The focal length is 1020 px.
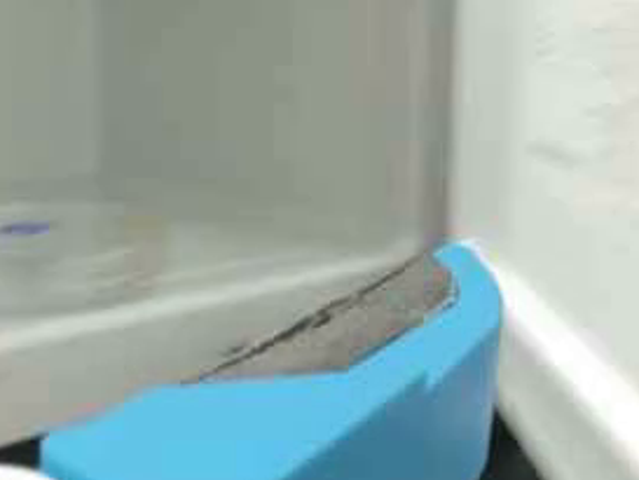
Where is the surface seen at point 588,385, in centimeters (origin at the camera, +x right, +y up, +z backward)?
(7.0, -3.7, -27.0)

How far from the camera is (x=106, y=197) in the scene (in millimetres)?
584

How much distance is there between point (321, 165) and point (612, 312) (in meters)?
0.24

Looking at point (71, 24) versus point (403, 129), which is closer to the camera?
point (403, 129)

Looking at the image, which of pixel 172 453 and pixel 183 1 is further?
pixel 183 1

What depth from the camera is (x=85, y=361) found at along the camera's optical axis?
347 millimetres

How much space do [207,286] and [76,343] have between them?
5.8 centimetres

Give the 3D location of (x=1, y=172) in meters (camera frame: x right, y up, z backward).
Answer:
(-0.186, 0.040, -0.595)

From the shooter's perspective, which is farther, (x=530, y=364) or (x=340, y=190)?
(x=340, y=190)

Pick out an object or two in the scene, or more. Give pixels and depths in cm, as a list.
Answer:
- petri dish [57, 265]: 36.2 cm

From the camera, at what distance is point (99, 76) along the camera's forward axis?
2.056 feet

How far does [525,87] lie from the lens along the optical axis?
0.34 meters

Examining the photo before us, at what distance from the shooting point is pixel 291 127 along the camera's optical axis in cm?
51.1

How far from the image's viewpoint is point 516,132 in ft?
1.15

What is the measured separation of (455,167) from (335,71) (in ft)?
0.29

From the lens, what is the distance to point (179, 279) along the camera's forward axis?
1.289 feet

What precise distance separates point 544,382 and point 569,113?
7.9cm

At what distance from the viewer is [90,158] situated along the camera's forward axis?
631 millimetres
